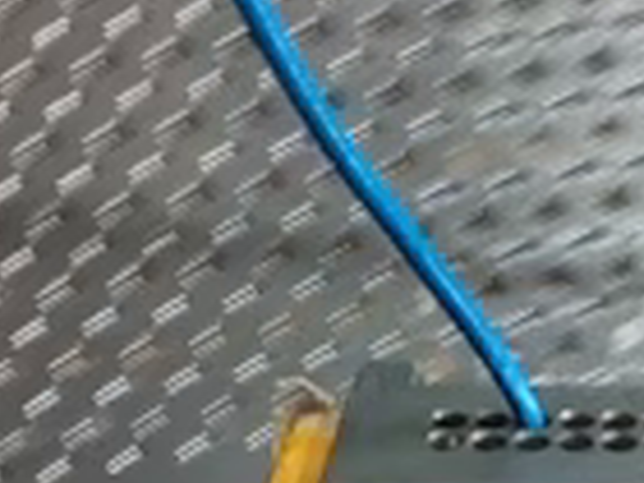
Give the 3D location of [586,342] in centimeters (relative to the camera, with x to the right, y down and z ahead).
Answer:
(8.1, 3.1, 42.3)

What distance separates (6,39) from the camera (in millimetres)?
442

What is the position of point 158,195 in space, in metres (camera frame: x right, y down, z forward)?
(-0.048, -0.013, 0.438)

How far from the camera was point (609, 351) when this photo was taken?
0.42 meters

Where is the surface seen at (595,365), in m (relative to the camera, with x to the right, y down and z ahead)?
(0.084, 0.038, 0.423)

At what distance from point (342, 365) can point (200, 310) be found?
4.6cm

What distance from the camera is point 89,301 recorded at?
44.0 centimetres

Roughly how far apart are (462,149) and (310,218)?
5.1 cm

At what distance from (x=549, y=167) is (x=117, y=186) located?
13.0 cm

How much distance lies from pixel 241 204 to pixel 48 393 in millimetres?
82

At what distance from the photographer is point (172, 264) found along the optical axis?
43.8 centimetres

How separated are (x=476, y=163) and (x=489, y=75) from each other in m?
0.03

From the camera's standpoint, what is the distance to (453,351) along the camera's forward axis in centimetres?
42.7

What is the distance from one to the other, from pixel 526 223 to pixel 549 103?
3.7 centimetres

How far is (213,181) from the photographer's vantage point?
1.430ft

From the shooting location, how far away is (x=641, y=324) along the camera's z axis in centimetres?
42.2

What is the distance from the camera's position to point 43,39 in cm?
44.3

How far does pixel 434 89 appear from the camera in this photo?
1.407 ft
